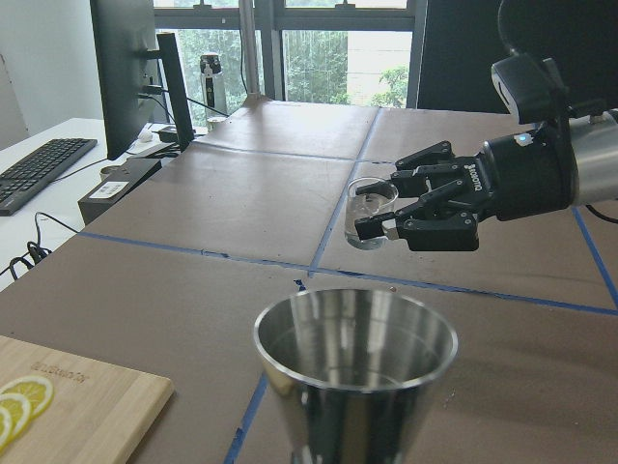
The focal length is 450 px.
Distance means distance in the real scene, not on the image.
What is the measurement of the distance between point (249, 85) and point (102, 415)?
1125mm

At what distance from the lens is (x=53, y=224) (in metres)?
0.956

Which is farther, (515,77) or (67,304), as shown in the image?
(67,304)

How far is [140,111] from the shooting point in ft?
3.455

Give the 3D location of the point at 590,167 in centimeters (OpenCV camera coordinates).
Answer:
(20.8, -4.9, 33.1)

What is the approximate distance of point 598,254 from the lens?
0.658 meters

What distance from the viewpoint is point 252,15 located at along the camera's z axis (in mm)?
1257

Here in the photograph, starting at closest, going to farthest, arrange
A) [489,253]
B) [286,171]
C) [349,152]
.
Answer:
[489,253], [286,171], [349,152]

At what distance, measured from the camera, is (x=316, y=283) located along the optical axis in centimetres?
61.7

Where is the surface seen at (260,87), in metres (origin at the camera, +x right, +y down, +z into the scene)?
(-0.152, -0.454, 1.387)

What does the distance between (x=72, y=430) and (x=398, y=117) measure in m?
1.055

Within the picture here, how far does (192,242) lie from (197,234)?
0.076ft

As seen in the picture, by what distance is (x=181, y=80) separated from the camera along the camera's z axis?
109.7 cm

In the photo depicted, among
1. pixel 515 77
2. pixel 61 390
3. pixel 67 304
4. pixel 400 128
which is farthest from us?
pixel 400 128

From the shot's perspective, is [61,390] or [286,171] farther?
[286,171]

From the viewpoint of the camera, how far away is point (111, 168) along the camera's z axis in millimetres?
1082

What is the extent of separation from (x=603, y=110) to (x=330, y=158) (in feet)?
2.242

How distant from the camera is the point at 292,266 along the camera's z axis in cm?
65.3

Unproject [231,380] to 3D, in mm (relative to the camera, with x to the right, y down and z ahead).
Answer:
(-84, 156, 480)

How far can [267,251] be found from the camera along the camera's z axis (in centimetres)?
68.5

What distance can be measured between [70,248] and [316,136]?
0.623 meters

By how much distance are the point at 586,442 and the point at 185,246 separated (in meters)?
0.562

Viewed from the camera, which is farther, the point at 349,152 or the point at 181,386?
the point at 349,152
